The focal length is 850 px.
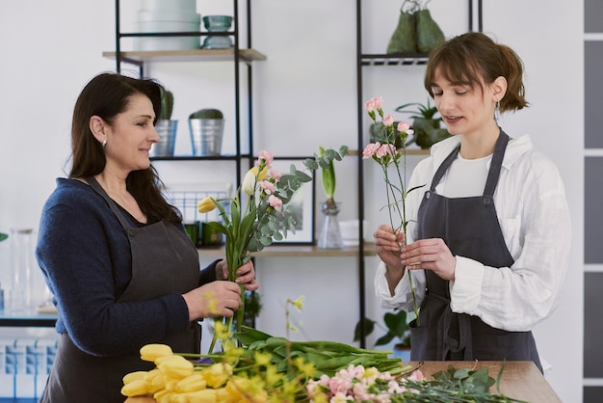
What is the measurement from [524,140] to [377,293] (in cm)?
64

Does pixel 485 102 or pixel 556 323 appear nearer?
pixel 485 102

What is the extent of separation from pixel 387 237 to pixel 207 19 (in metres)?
2.01

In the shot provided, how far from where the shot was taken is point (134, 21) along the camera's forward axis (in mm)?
4109

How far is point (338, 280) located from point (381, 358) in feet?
8.15

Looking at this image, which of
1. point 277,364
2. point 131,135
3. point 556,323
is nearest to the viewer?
point 277,364

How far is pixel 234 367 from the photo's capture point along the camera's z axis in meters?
1.72

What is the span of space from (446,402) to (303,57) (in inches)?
120

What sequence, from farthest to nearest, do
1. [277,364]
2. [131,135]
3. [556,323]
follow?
[556,323]
[131,135]
[277,364]

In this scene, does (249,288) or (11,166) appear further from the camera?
(11,166)

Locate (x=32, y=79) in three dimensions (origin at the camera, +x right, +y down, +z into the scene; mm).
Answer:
(-1440, -652, 4551)

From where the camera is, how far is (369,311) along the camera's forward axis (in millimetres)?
4375

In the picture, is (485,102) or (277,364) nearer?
(277,364)

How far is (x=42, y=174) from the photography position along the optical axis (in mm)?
4566

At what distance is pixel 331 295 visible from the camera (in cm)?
441

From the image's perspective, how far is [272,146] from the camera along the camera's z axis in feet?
14.4

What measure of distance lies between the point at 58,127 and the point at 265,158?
2605 mm

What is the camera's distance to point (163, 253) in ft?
7.82

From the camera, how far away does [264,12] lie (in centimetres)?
438

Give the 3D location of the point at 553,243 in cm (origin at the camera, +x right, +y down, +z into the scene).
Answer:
(69, 11, 232)

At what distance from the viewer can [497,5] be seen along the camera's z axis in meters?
4.09

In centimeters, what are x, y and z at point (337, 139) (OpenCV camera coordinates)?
(18, -32, 435)

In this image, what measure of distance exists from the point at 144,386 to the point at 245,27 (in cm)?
291
